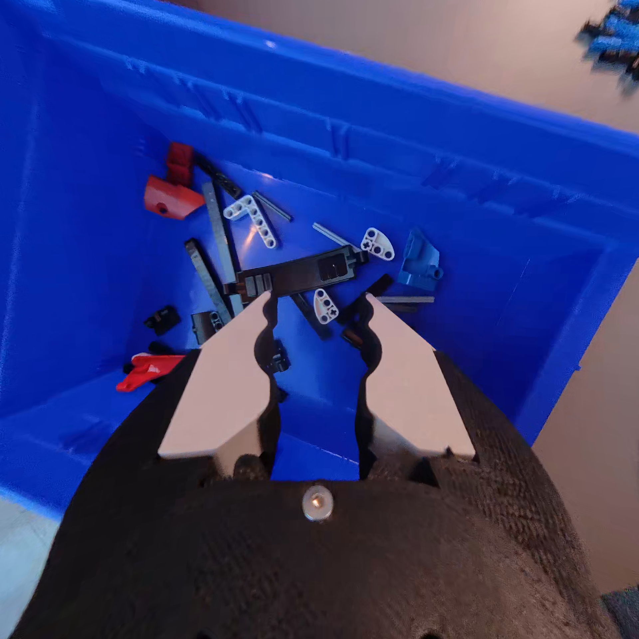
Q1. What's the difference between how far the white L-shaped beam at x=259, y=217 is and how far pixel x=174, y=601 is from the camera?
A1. Compared with pixel x=174, y=601, the white L-shaped beam at x=259, y=217 is farther from the lens by 146 millimetres.

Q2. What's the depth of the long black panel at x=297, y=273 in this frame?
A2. Along the camera's viewing axis, the long black panel at x=297, y=273 is 189 millimetres out.

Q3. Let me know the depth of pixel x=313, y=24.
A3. In this image, the depth of pixel x=313, y=24 is roughly 172 millimetres.

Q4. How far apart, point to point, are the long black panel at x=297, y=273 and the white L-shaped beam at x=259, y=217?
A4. In the real scene, the long black panel at x=297, y=273 and the white L-shaped beam at x=259, y=217 are separated by 46 millimetres, point to point.

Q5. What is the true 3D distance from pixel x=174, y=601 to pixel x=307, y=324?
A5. Pixel x=307, y=324 lies at a distance from pixel x=174, y=601 of about 165 millimetres.

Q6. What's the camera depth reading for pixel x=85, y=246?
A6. From the viewpoint of this photo, pixel x=85, y=246 is 164 millimetres away.

